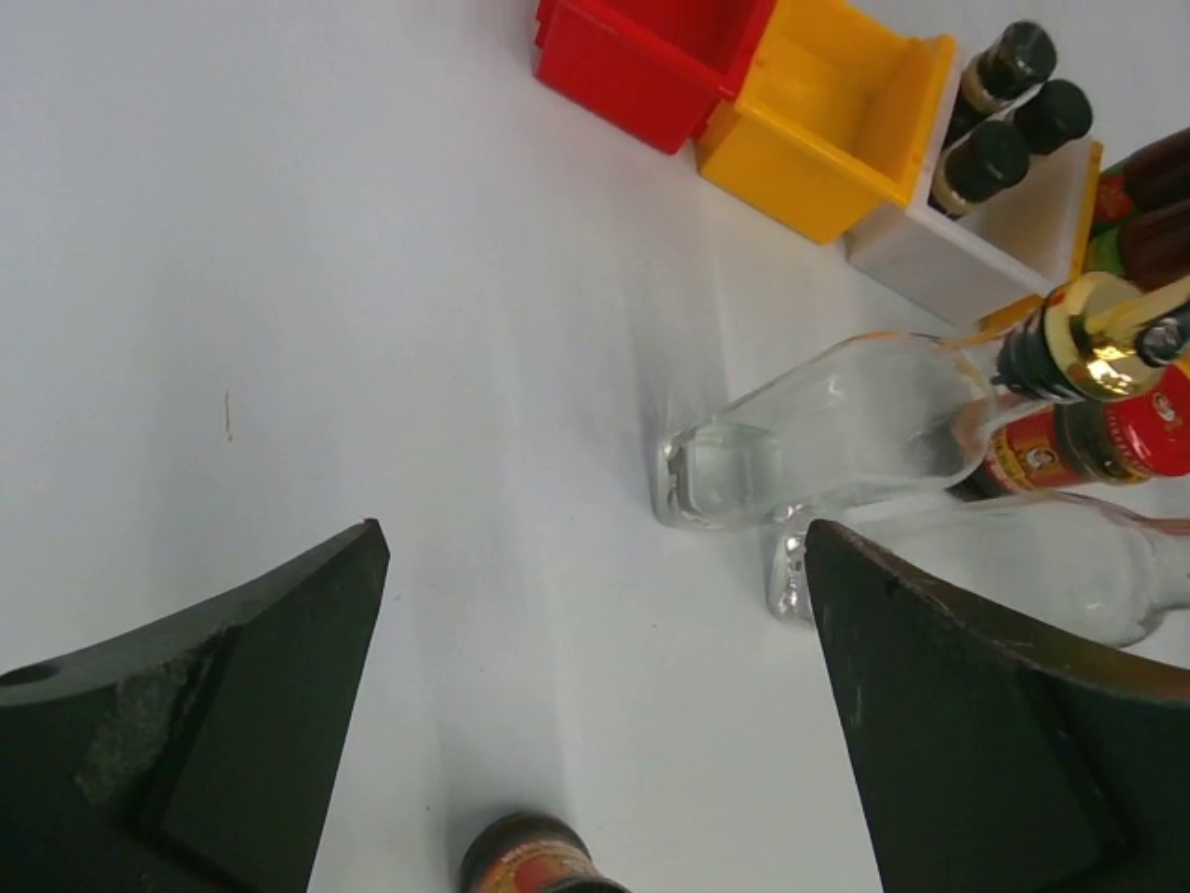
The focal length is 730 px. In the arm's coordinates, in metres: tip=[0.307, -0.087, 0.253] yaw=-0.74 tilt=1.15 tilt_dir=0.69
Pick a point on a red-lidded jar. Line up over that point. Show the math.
Red-lidded jar: pixel (1129, 441)
Going straight down, the gripper lands at: (459, 598)
Error right in the picture ≈ 0.318 m
Error up in the picture ≈ 0.073 m
Picture right, in the arm's axes = (cos(yaw), sin(yaw)) = (cos(-0.74), sin(-0.74)) = (0.738, -0.674)
Picture up, in the arm's axes = (-sin(yaw), cos(yaw)) = (0.674, 0.738)
Move = error right × picture right + error up × picture up = 0.318 × (0.738, -0.674) + 0.073 × (0.674, 0.738) = (0.284, -0.160) m
Goal = tip + move = (0.307, -0.087) + (0.284, -0.160) = (0.591, -0.247) m
Distance to move = √(0.284² + (-0.160)²) = 0.326 m
Lined up already (within 0.02 m)? 0.326 ≥ 0.02, so no
